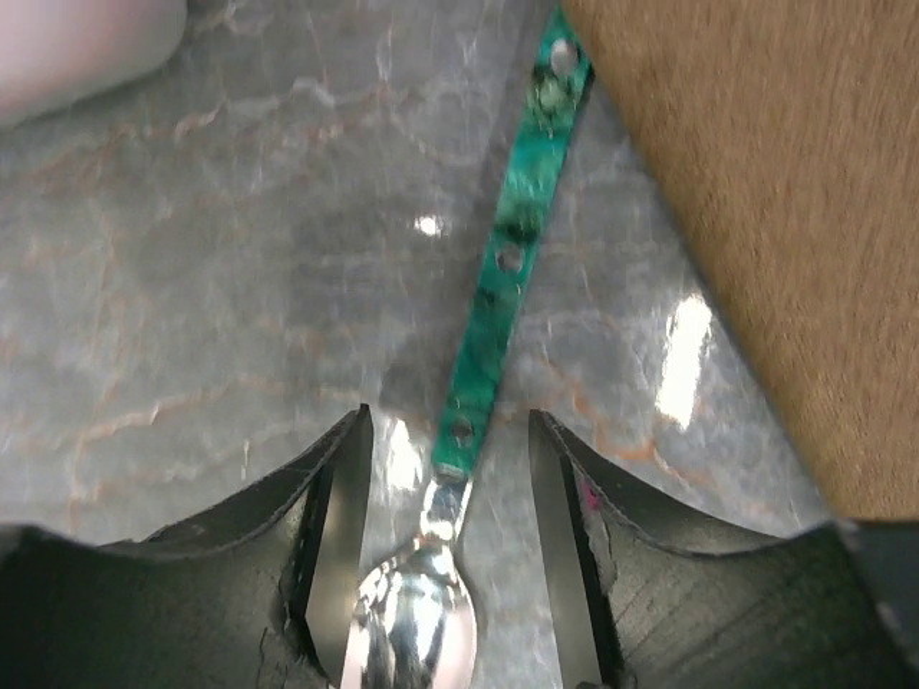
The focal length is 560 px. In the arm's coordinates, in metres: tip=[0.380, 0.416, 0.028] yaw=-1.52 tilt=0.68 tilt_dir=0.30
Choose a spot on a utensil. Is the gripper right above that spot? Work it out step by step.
Utensil: at (503, 273)
Where the gripper would land: (449, 424)
Offset right in the picture ≈ 0.014 m
Offset up in the picture ≈ 0.040 m
Picture right, in the arm's axes = (cos(yaw), sin(yaw)) = (cos(-1.52), sin(-1.52)) = (0.051, -0.999)
Picture up, in the arm's axes = (-sin(yaw), cos(yaw)) = (0.999, 0.051)
Move = offset right × picture right + offset up × picture up = 0.014 × (0.051, -0.999) + 0.040 × (0.999, 0.051) = (0.041, -0.012) m
Goal = tip + move = (0.380, 0.416) + (0.041, -0.012) = (0.421, 0.404) m
Distance to move = √(0.041² + (-0.012)²) = 0.043 m
Lined up (within 0.02 m)? 0.043 ≥ 0.02, so no
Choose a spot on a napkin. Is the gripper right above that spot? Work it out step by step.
Napkin: at (747, 216)
Where the gripper would land: (449, 424)
Offset right in the picture ≈ 0.070 m
Offset up in the picture ≈ 0.054 m
Picture right, in the arm's axes = (cos(yaw), sin(yaw)) = (cos(-1.52), sin(-1.52)) = (0.051, -0.999)
Picture up, in the arm's axes = (-sin(yaw), cos(yaw)) = (0.999, 0.051)
Move = offset right × picture right + offset up × picture up = 0.070 × (0.051, -0.999) + 0.054 × (0.999, 0.051) = (0.058, -0.067) m
Goal = tip + move = (0.380, 0.416) + (0.058, -0.067) = (0.438, 0.349) m
Distance to move = √(0.058² + (-0.067)²) = 0.089 m
Lined up (within 0.02 m)? 0.089 ≥ 0.02, so no
